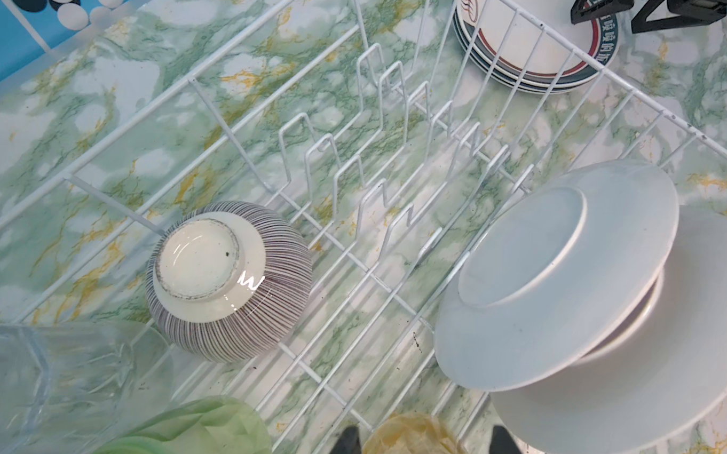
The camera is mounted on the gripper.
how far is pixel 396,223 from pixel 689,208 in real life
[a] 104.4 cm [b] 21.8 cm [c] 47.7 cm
b
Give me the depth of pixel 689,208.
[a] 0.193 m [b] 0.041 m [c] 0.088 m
a
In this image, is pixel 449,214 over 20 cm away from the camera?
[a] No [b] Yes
b
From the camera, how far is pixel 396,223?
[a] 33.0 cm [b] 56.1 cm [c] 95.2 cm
a
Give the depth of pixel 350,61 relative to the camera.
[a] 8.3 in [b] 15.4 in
b
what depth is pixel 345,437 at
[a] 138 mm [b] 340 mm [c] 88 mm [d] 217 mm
c
